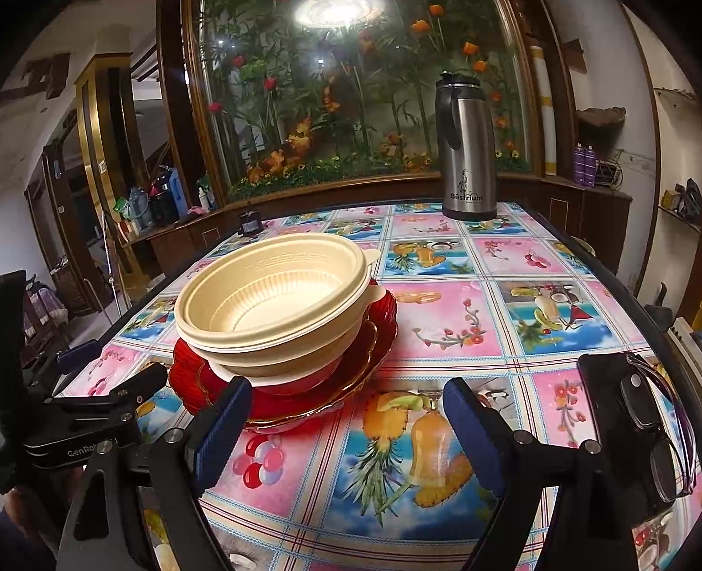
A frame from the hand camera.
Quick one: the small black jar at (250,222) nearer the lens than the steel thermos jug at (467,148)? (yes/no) No
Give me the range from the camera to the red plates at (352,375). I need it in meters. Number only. 0.183
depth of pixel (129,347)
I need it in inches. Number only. 12.4
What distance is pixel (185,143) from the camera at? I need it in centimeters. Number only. 137.4
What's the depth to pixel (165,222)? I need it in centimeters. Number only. 152.9
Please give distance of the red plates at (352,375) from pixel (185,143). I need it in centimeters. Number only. 189.9
